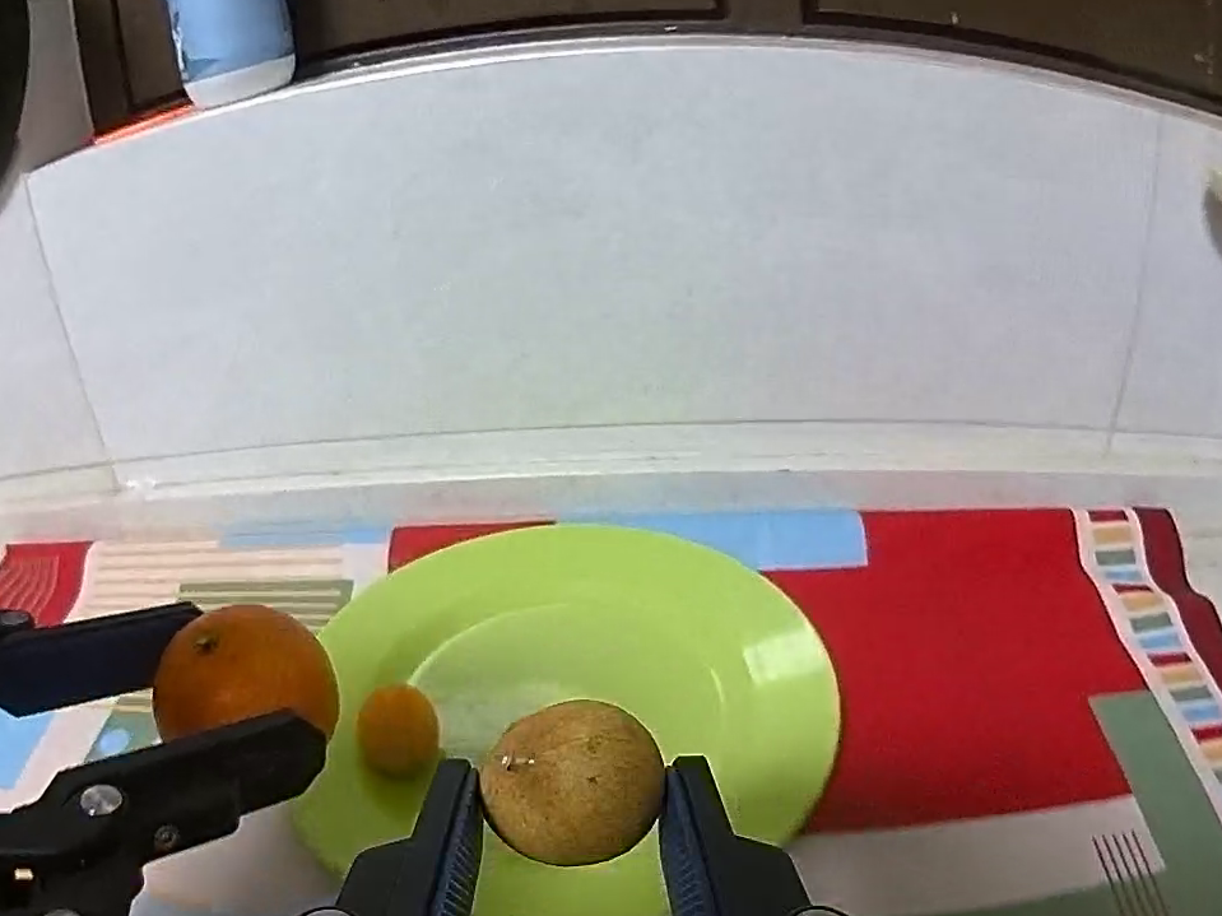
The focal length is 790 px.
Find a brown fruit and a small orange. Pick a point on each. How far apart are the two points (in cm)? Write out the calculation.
Brown fruit: at (575, 781), depth ≈ 10.4 cm
Small orange: at (395, 729), depth ≈ 27.5 cm
Gap across the image ≈ 7.0 cm
Depth gap = 27.5 − 10.4 = 17.1 cm
Straight-line distance = √(gap across the image² + depth gap²) = √(7.0² + 17.1²) = 18.5 cm
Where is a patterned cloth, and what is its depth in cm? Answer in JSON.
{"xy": [1003, 636], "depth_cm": 31.7}
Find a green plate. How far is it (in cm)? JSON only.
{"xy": [737, 650], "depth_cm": 31.5}
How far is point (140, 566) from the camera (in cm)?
40.6
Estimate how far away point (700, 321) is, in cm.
34.7
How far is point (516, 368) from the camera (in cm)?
36.8
